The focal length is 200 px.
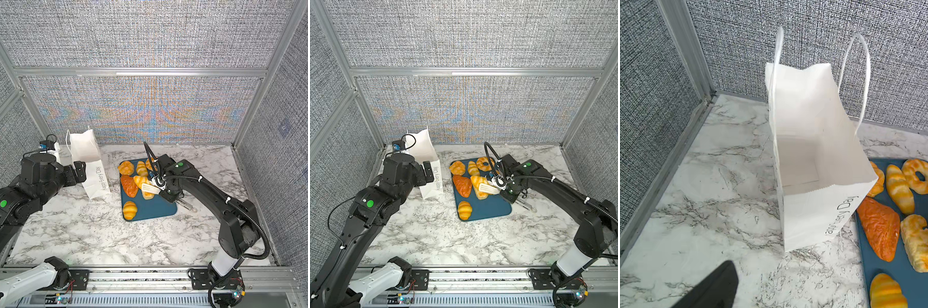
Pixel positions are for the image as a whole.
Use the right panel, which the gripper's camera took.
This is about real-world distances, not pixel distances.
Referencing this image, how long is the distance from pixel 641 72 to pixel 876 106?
60.6 centimetres

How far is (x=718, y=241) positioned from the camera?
458 millimetres

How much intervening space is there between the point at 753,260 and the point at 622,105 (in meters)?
0.387

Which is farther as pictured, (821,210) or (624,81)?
(624,81)

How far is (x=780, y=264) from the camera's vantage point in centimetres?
41.8

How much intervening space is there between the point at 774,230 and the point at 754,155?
19.3cm

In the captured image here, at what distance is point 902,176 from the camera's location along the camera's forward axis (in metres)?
0.450

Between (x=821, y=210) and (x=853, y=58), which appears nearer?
(x=821, y=210)

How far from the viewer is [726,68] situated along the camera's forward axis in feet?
2.183

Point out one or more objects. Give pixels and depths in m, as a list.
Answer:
- paper bag (810, 216): 0.272 m
- fake bread (917, 243): 0.357 m

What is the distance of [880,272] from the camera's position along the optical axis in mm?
377

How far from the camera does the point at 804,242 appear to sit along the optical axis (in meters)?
0.394

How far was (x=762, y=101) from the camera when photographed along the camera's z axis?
671mm

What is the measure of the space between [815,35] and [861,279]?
1.801ft

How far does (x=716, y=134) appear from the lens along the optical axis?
60.8cm

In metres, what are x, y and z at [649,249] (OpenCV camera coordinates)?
(-0.225, 0.171, 0.465)

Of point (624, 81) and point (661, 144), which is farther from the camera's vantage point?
point (661, 144)

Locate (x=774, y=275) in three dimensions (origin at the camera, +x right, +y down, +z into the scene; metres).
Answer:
(0.005, 0.225, 0.410)
